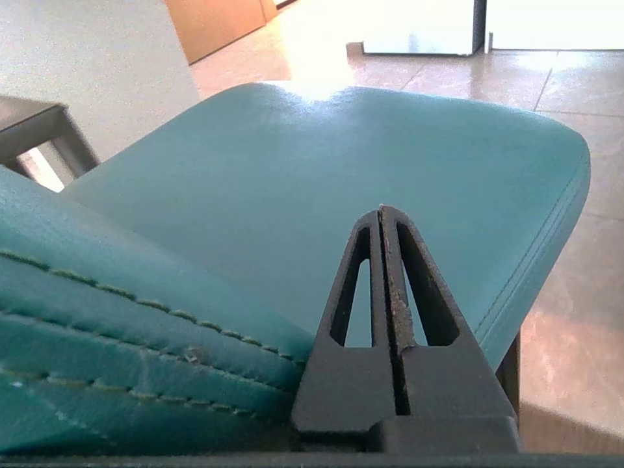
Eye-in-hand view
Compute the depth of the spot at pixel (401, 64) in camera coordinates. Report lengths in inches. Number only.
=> 87.3
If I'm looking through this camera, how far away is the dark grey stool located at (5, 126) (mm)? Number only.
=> 657
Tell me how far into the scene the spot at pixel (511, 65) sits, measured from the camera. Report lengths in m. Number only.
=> 1.898
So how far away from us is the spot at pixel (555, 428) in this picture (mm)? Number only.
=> 675
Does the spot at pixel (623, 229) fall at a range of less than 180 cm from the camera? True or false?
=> True
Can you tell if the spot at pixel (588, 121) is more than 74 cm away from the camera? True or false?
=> True
